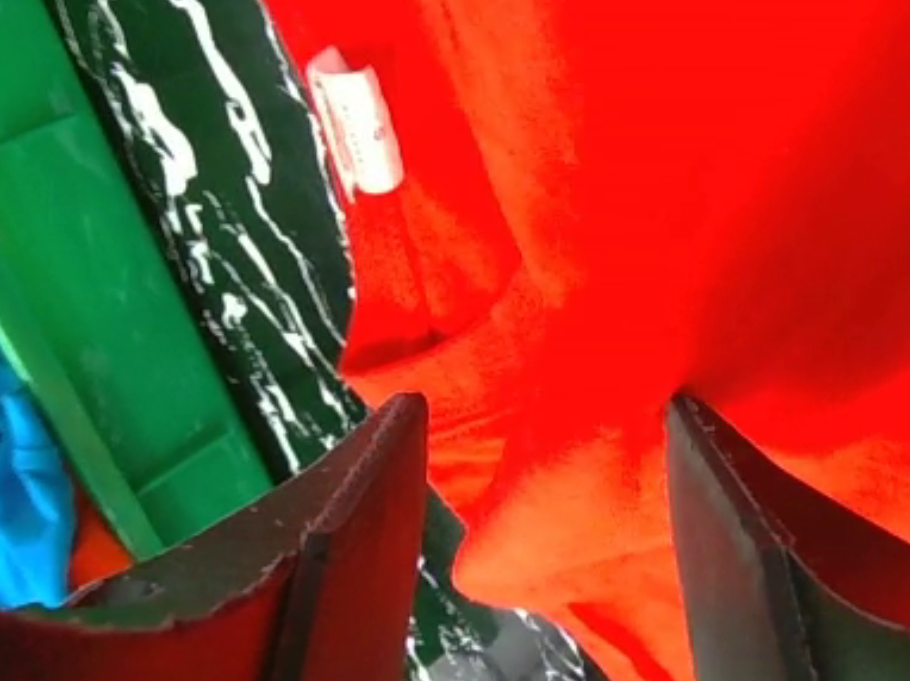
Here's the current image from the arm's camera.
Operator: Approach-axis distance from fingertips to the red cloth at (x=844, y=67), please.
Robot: 2.2 cm
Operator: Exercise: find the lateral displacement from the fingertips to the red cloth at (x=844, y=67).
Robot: 4.0 cm right
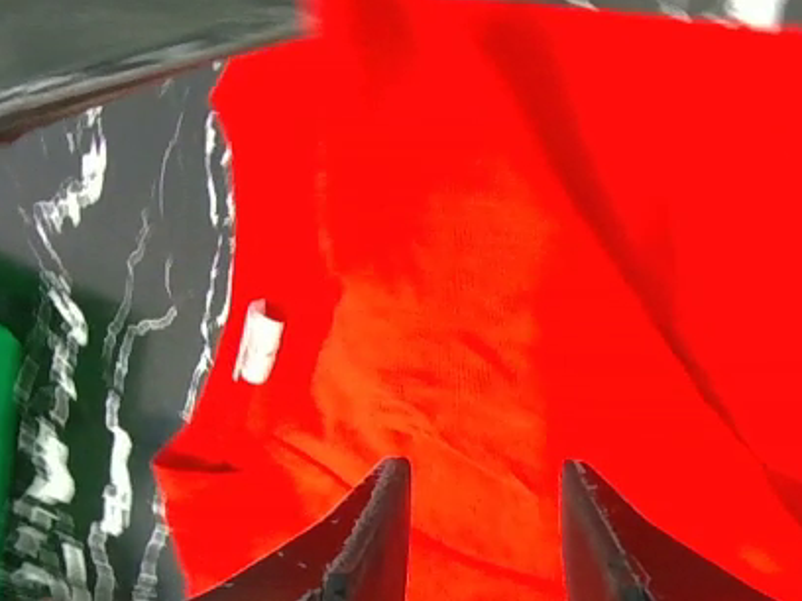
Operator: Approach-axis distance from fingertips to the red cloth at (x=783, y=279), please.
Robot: 6.3 cm
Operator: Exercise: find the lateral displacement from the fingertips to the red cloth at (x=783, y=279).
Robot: 7.6 cm right
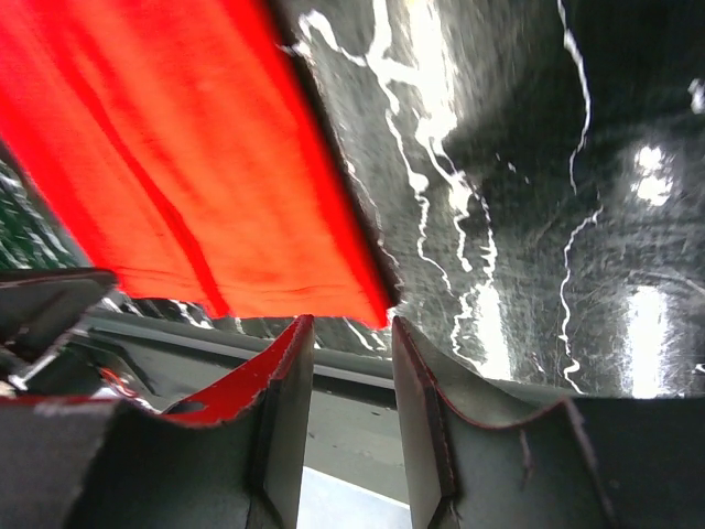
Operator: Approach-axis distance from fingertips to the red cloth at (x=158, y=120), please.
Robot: 9.3 cm
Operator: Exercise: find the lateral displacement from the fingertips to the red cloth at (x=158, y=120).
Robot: 8.7 cm left
